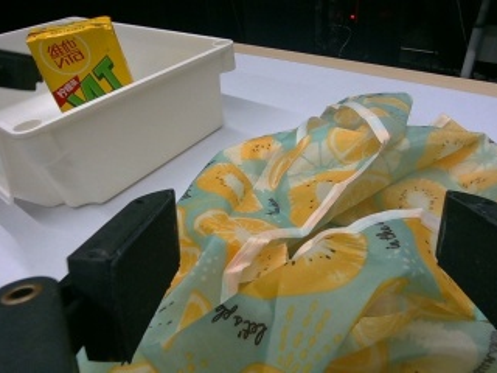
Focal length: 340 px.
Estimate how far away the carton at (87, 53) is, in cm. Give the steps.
Real size ≈ 6.5 cm
Endpoints: (41, 73), (117, 41)
Size in the image = √((117 − 41)² + (73 − 41)²) = 82 px
Distance from the camera = focal length × real size ÷ size in the image = 340 × 6.5 ÷ 82 = 27.0 cm
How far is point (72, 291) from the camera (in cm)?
6.3
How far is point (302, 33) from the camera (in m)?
1.615
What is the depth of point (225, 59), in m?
0.309
